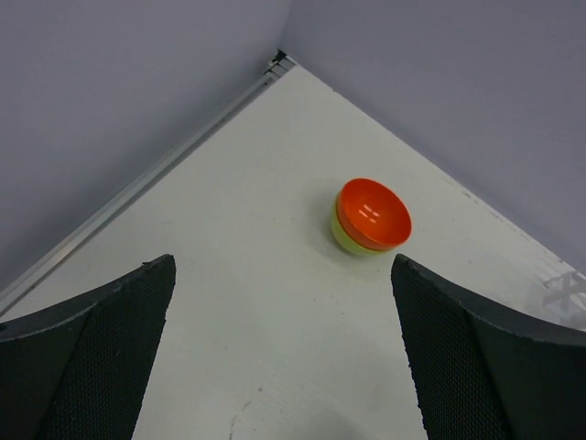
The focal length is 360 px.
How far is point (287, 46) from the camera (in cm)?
70.8
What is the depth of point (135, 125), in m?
0.444
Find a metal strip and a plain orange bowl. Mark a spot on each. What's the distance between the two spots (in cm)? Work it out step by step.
Metal strip: pixel (279, 64), depth ≈ 71.7 cm
Plain orange bowl: pixel (373, 215), depth ≈ 52.7 cm
Offset across the image ≈ 34.2 cm
Depth offset = 71.7 − 52.7 = 19.0 cm
Total distance = √(offset across the image² + depth offset²) = √(34.2² + 19.0²) = 39.1 cm
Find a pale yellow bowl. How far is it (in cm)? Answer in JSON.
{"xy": [342, 238], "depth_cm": 49.0}
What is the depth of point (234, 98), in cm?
64.1
